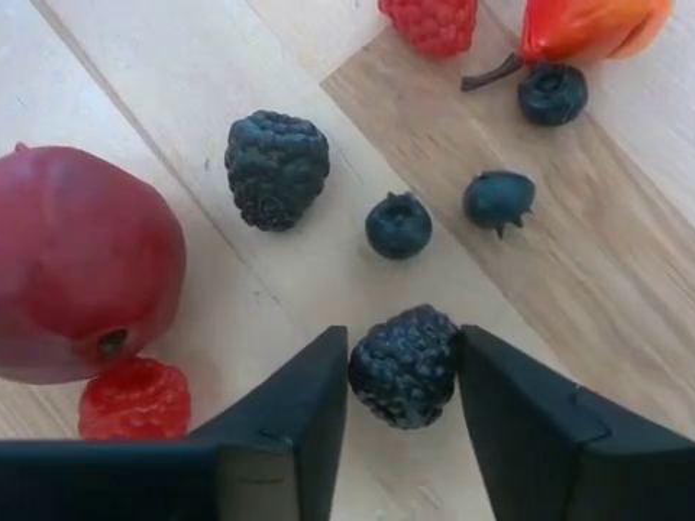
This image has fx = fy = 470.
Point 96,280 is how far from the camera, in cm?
8.3

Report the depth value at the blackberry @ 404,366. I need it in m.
0.095

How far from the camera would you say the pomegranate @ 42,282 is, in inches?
3.1

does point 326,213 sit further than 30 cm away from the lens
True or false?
false

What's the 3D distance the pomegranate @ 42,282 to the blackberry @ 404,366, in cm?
6.7

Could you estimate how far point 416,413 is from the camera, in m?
0.096

